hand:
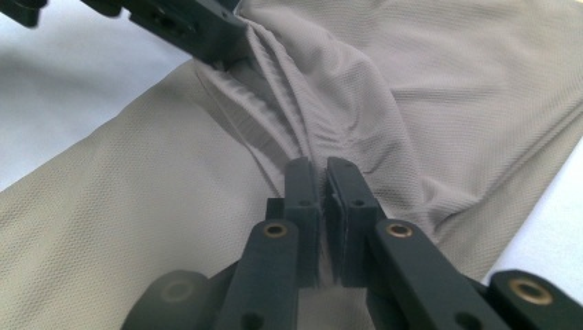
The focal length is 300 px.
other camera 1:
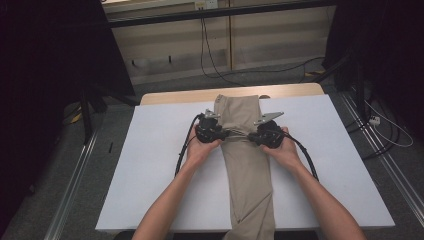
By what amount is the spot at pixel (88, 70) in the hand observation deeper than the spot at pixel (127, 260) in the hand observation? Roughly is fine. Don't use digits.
Seven centimetres.
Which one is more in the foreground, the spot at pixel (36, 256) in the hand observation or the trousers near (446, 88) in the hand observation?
The spot at pixel (36, 256) in the hand observation.
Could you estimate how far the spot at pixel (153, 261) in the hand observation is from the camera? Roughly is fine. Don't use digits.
Nine centimetres.
